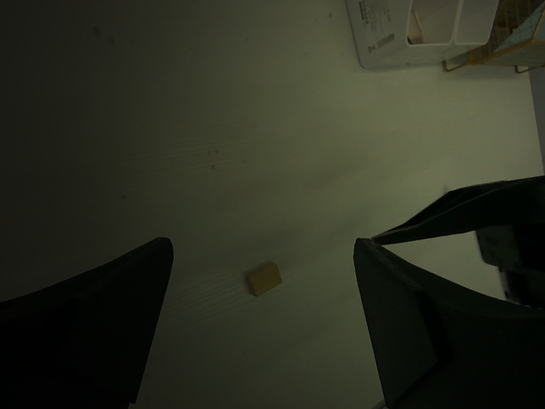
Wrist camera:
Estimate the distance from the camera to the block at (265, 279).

The block at (265, 279) sits about 331mm away.

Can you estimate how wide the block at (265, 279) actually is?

35mm, roughly.

